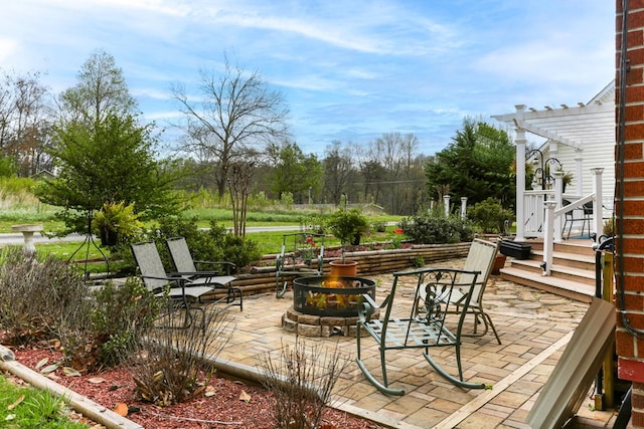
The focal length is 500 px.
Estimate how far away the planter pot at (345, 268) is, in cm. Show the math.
Opposite edges: (330, 268), (357, 269)
True size ≈ 31.1 cm
Apparent size = √((357 - 330)² + (269 - 268)²) = 27 px
Distance from the camera = focal length · true size / apparent size = 500 · 31.1 / 27 = 575.9 cm
